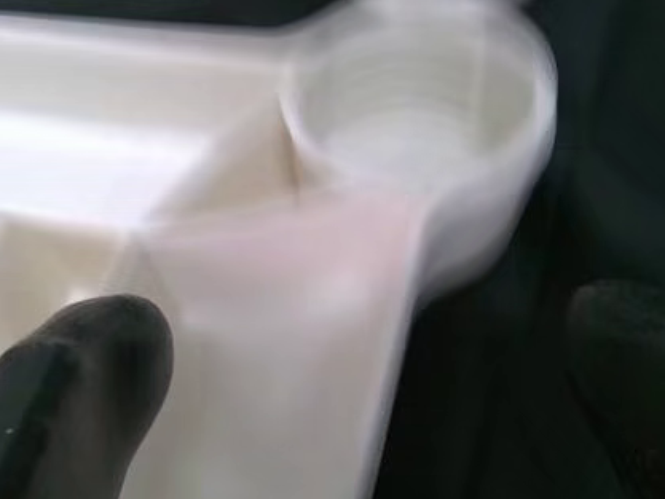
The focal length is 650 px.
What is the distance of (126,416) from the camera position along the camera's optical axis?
0.084 meters

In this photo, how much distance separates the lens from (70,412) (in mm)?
65

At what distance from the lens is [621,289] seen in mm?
94

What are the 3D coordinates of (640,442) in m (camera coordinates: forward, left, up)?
(0.082, -0.039, -0.024)

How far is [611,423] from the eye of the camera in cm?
8.8

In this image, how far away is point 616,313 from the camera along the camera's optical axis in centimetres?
8.9

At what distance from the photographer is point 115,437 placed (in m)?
0.080

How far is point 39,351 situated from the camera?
0.070 m

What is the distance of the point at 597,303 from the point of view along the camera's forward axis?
0.308 feet

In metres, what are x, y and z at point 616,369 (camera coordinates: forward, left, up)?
(0.087, -0.037, -0.016)

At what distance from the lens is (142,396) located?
0.294 feet

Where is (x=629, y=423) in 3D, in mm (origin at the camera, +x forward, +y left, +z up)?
(85, -38, -23)
